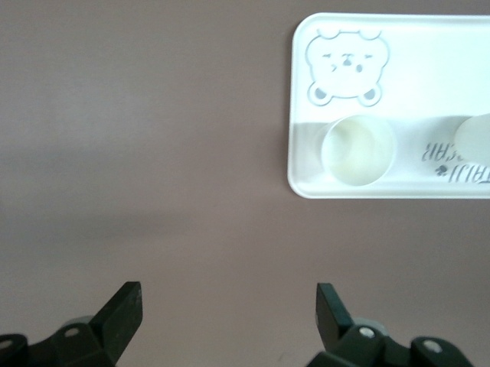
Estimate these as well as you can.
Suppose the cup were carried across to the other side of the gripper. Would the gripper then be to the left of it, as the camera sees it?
No

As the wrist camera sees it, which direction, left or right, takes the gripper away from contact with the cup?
Left

